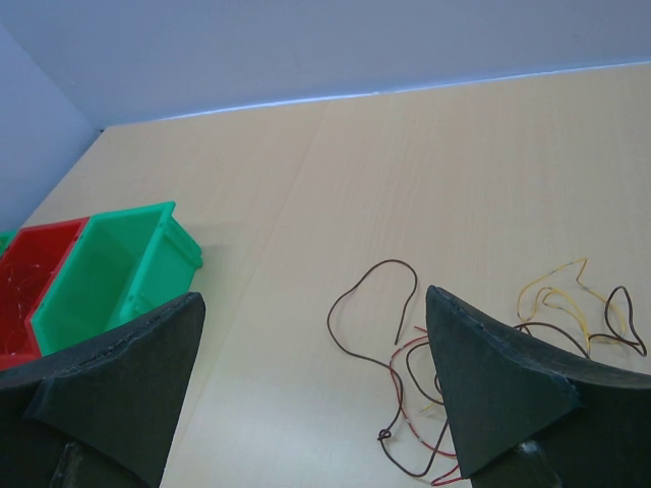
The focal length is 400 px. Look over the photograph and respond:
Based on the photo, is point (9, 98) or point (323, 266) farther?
point (9, 98)

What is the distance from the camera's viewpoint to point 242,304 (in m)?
0.428

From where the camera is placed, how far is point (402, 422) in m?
0.308

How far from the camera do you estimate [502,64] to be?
1.675ft

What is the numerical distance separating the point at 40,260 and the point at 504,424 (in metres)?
0.600

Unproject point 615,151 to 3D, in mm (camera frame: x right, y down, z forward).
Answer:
(287, -95, 396)

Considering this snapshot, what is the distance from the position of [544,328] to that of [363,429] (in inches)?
6.45

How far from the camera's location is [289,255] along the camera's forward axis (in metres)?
0.449

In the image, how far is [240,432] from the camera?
1.126 feet

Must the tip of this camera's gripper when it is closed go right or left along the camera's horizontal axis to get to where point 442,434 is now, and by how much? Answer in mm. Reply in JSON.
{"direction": "right", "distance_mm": 90}

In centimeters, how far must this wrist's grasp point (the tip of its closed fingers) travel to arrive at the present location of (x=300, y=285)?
27.2

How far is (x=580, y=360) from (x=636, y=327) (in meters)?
0.281

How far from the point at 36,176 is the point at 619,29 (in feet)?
3.050

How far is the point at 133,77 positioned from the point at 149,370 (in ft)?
2.454

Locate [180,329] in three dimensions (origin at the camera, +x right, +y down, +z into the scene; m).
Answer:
(-0.046, 0.026, 0.126)

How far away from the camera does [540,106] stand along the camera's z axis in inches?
18.41

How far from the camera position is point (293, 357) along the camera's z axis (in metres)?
0.371

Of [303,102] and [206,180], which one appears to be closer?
[206,180]

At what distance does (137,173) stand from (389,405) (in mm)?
563

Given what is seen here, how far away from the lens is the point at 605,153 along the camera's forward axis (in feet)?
1.308

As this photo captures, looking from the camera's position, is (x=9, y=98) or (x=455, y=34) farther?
(x=9, y=98)

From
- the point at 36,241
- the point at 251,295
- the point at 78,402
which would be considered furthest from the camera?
the point at 36,241

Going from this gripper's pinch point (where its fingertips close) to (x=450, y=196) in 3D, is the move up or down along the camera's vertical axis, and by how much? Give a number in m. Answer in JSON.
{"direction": "up", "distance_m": 0.073}

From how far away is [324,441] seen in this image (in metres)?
0.318

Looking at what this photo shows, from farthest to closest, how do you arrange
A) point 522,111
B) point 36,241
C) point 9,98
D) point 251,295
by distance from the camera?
point 9,98, point 36,241, point 522,111, point 251,295

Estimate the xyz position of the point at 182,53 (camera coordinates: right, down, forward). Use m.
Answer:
(-0.231, -0.308, 0.633)

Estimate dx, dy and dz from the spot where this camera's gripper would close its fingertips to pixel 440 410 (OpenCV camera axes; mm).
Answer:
(92, 105, 156)
